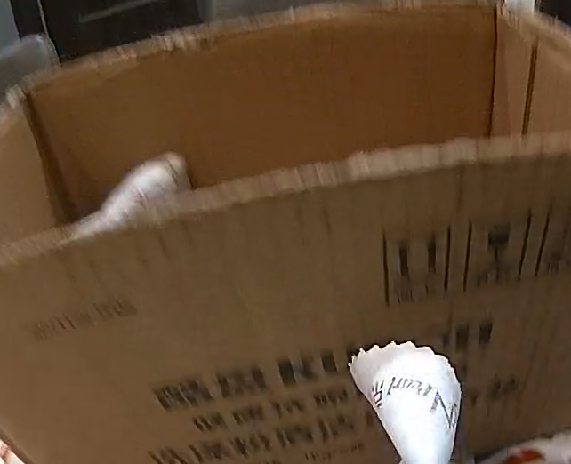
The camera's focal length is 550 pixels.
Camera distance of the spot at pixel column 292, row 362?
~5.9 inches
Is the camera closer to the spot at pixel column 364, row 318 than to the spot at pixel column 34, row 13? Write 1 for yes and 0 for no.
1
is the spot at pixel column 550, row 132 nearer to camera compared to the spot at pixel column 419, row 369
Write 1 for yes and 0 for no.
0
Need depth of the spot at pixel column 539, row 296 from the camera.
~5.7 inches
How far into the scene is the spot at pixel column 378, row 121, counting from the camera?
~10.4 inches
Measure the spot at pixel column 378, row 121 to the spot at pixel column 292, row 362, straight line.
~5.9 inches
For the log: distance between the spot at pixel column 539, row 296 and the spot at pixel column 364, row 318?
~2.1 inches
